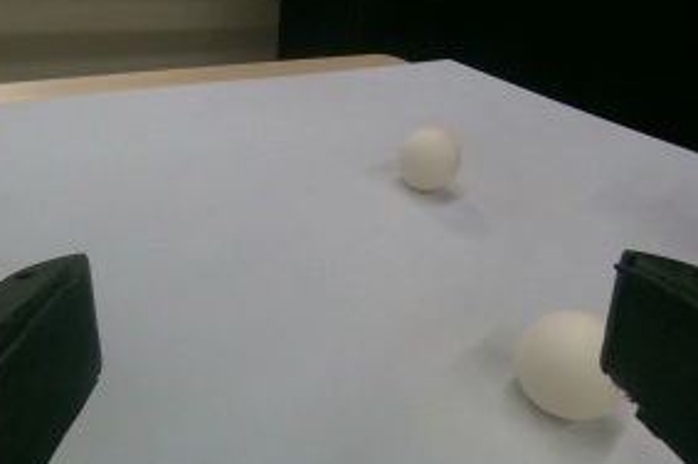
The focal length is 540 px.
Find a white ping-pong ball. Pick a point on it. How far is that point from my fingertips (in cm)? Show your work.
Where the fingertips would meet: at (344, 270), depth ≈ 11.2 cm
White ping-pong ball: at (566, 383), depth ≈ 18.4 cm
Ahead = object depth - fingertip depth = 18.4 - 11.2 = 7.2 cm
Right of the fingertips ≈ 8.4 cm
Down from the fingertips ≈ 4.4 cm
Straight-line distance = sqrt(ahead^2 + right^2 + down^2) = sqrt(7.2^2 + 8.4^2 + 4.4^2) = 11.9 cm
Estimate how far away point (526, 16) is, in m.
0.934
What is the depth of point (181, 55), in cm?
160.5
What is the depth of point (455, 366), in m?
0.214
